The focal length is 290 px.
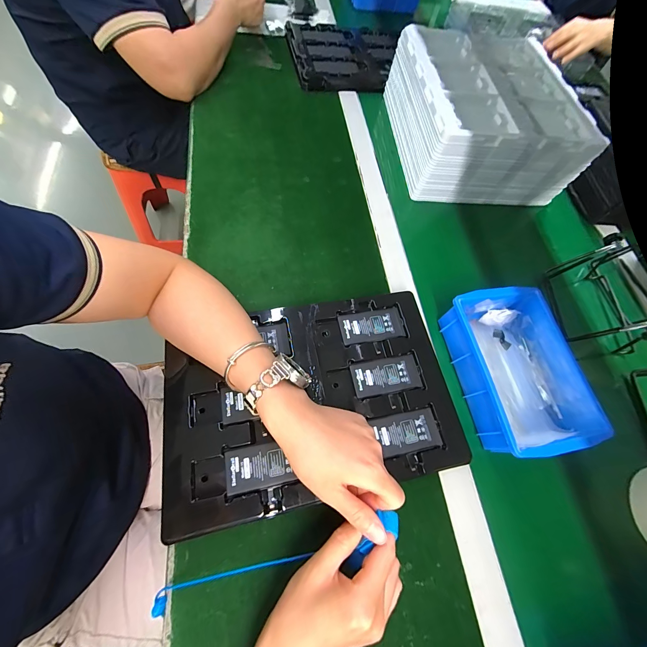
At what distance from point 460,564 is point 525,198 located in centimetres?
59.4

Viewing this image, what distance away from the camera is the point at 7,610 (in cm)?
21.0

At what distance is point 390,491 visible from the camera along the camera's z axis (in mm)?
258

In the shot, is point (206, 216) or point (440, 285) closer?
point (206, 216)

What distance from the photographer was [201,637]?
269mm

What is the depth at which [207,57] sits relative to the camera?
1.823 feet

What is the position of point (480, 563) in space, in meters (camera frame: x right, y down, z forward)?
(0.172, 0.263, 0.320)

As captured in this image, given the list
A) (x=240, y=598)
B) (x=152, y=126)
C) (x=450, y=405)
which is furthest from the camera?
(x=152, y=126)

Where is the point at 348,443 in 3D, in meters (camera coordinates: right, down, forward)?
(0.023, 0.108, 0.264)

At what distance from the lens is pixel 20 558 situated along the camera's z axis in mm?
215

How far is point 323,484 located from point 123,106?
0.911 m

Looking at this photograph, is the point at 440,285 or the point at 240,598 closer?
the point at 240,598

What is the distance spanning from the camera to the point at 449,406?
1.165 ft

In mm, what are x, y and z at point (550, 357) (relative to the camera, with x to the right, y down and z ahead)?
(315, 47, 406)

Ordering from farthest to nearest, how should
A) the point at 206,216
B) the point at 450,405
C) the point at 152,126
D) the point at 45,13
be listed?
the point at 152,126, the point at 45,13, the point at 206,216, the point at 450,405

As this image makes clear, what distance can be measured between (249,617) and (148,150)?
958mm

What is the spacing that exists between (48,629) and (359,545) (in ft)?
1.310

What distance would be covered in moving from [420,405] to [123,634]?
45.9 cm

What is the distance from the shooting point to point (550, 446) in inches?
12.67

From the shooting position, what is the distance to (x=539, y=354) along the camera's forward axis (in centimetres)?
41.5

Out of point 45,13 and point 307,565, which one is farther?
point 45,13

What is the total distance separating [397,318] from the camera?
405 mm

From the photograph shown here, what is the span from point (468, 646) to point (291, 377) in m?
0.321
